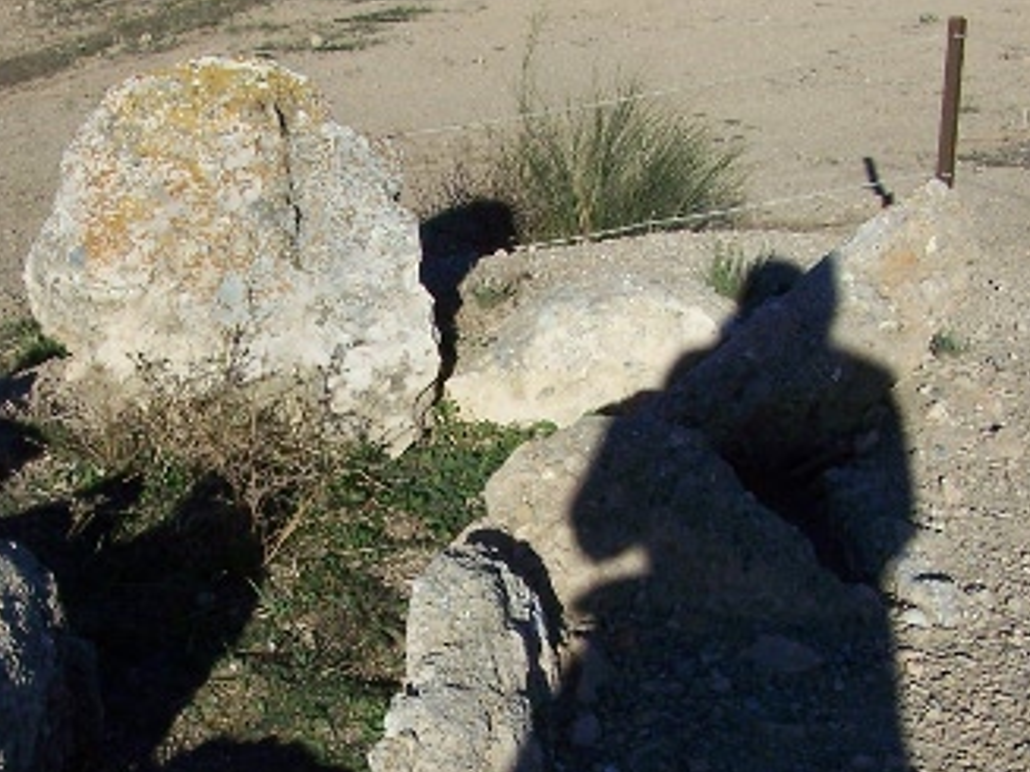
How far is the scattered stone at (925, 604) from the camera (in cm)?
521.1
